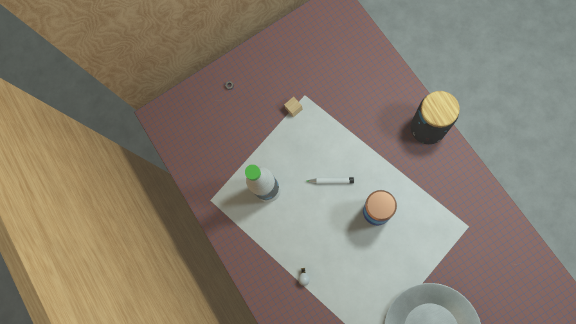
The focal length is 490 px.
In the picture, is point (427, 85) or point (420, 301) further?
point (427, 85)

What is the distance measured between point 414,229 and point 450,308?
0.614ft

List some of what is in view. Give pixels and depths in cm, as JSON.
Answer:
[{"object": "jar", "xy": [434, 117], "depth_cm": 103.1}, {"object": "can", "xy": [379, 207], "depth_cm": 103.0}, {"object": "bottle", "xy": [262, 183], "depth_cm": 101.6}, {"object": "bulb", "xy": [303, 278], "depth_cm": 110.9}]

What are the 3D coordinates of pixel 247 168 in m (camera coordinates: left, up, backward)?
(0.081, -0.013, -0.965)

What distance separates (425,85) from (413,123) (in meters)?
0.929

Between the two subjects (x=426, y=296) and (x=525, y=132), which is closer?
(x=426, y=296)

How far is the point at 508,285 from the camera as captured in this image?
1.085 m

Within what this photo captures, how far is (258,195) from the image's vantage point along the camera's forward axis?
1.078 meters

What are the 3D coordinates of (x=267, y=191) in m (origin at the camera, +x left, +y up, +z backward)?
(0.045, -0.065, -1.050)

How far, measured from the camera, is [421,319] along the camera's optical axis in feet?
3.559

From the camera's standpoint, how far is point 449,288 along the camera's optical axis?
1077 millimetres

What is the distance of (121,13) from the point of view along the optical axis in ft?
3.309

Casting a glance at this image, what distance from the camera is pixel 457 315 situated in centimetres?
107.6

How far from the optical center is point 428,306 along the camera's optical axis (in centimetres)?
108.9

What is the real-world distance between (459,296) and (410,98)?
47.6 cm

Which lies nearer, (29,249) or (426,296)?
(29,249)

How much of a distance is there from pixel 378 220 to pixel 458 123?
106.9 cm

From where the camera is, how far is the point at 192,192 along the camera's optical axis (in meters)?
1.206
